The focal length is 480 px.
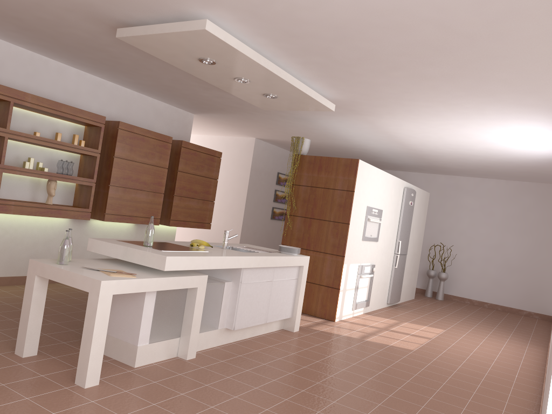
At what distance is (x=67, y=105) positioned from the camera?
16.6 ft

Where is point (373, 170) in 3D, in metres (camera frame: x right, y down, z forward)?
(1.29, -0.48, 6.30)

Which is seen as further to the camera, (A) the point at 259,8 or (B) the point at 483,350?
(B) the point at 483,350

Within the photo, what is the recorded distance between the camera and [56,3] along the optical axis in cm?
356

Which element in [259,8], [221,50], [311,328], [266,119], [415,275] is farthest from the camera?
[415,275]

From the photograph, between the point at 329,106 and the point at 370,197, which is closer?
the point at 329,106

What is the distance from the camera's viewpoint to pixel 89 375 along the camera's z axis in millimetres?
2850

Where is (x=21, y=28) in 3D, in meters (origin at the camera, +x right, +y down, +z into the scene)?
(-2.29, -1.61, 4.31)

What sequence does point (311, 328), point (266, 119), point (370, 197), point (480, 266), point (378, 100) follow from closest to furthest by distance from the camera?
point (378, 100) < point (311, 328) < point (370, 197) < point (266, 119) < point (480, 266)

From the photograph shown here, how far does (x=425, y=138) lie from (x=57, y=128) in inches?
181

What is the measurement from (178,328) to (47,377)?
0.98 meters

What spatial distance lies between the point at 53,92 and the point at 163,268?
3151 mm

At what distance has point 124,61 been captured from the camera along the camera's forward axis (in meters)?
4.87

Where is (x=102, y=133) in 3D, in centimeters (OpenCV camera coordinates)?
(-198, -84, 547)

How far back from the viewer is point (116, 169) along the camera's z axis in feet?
18.7

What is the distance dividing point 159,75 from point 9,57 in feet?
4.84

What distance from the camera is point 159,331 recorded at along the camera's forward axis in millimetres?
3459

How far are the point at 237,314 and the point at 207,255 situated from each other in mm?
721

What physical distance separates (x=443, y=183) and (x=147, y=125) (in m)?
6.21

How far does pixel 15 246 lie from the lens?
203 inches

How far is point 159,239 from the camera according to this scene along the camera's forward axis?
697 cm

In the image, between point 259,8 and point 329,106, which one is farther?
point 329,106

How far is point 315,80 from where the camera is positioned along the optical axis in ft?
14.9
